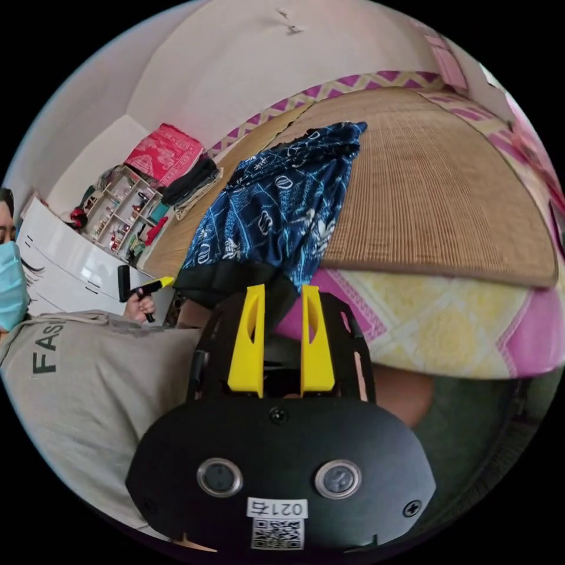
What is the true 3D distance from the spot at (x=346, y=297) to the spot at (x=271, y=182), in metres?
Approx. 0.452 metres.
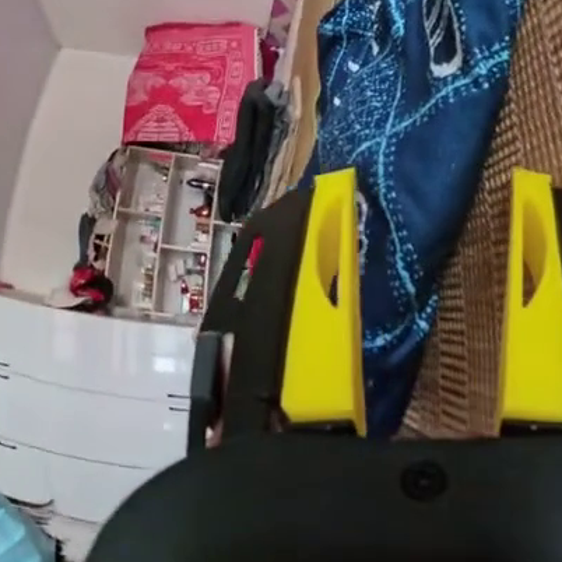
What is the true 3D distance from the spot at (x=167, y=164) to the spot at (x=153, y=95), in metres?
Approx. 0.570 metres.
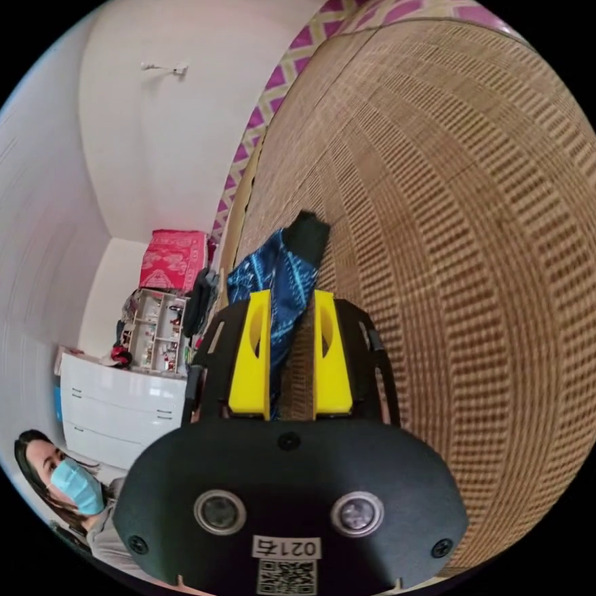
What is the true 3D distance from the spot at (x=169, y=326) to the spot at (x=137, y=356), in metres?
Approx. 0.741 metres.
